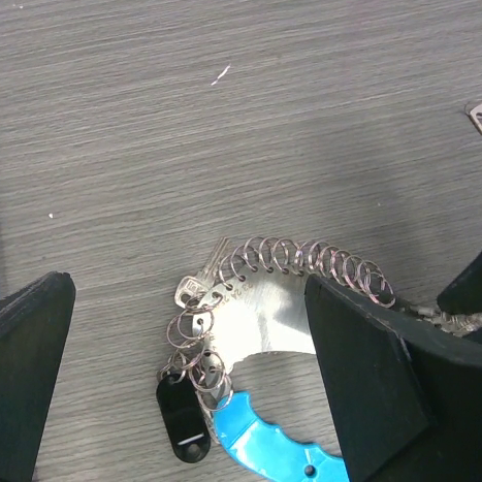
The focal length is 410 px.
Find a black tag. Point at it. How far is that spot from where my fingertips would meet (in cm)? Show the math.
Where the fingertips would meet: at (188, 286), depth ≈ 14.9 cm
Black tag: at (182, 420), depth ≈ 22.3 cm
Ahead = object depth − fingertip depth = 22.3 − 14.9 = 7.4 cm
Right of the fingertips ≈ -0.5 cm
Down from the fingertips ≈ 8.4 cm
Distance = √(ahead² + right² + down²) = √(7.4² + (-0.5)² + 8.4²) = 11.2 cm
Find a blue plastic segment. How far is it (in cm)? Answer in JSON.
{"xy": [264, 441], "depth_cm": 22.0}
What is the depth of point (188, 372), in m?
0.236
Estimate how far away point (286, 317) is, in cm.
24.5
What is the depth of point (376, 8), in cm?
31.6
